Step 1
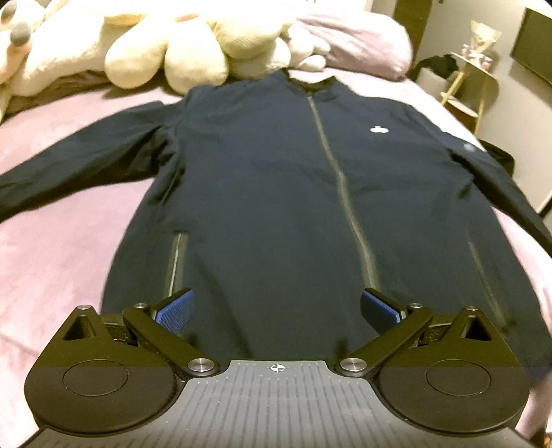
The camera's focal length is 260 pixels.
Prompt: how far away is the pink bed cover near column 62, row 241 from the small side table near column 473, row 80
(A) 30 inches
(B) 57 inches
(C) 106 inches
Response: (C)

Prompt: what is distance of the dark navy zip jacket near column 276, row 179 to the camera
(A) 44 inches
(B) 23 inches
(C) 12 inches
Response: (C)

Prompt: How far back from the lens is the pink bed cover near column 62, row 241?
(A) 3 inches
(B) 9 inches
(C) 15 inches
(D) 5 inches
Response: (B)

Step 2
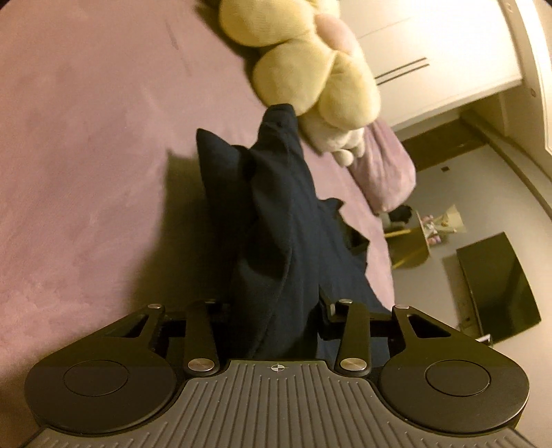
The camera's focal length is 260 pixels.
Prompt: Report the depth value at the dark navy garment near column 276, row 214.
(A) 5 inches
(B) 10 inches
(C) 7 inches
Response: (A)

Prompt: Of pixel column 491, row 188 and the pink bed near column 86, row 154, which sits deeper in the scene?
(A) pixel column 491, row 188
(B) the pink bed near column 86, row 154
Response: (A)

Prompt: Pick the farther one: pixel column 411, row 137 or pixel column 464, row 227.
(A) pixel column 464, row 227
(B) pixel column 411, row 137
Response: (B)

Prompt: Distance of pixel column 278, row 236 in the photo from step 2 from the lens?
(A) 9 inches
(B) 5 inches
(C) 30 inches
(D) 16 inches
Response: (B)

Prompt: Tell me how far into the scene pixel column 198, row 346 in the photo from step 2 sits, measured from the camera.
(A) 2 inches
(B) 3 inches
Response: (B)

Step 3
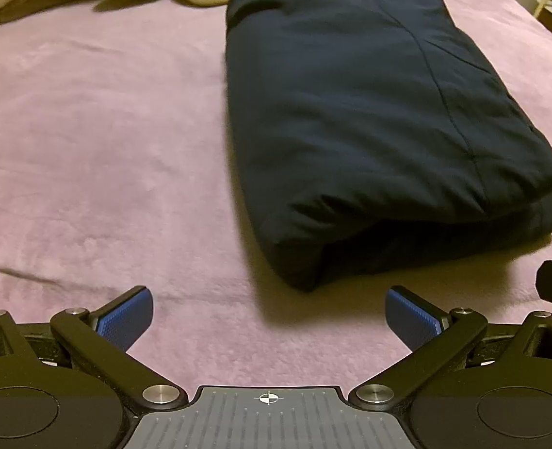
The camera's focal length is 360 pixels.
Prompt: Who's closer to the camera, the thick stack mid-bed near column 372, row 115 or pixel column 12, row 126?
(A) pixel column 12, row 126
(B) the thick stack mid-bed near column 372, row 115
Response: (B)

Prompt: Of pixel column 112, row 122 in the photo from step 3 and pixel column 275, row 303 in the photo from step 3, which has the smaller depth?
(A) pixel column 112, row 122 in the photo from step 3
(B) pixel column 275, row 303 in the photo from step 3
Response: (B)

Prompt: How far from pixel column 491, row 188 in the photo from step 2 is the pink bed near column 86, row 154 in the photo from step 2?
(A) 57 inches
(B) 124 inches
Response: (B)

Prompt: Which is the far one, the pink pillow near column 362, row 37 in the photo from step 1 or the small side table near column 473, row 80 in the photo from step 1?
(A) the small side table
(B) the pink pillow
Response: (A)

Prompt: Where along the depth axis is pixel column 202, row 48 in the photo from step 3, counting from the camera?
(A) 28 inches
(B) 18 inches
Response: (B)

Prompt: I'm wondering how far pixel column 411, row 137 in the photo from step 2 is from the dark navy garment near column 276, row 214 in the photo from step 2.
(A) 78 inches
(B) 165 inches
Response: (B)

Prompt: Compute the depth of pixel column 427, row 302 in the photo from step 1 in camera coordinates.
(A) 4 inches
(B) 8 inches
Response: (B)

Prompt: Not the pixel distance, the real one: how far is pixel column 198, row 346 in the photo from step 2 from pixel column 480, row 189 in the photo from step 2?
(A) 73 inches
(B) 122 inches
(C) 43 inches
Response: (B)

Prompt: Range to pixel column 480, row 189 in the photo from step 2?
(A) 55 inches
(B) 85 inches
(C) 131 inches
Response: (B)

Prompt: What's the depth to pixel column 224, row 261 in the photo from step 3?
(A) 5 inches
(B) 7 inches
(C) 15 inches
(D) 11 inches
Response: (D)

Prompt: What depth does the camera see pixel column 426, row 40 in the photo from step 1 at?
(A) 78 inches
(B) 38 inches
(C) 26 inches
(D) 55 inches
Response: (A)

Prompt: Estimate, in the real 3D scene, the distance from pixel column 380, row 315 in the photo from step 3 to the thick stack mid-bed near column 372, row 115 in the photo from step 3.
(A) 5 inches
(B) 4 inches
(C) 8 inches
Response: (A)

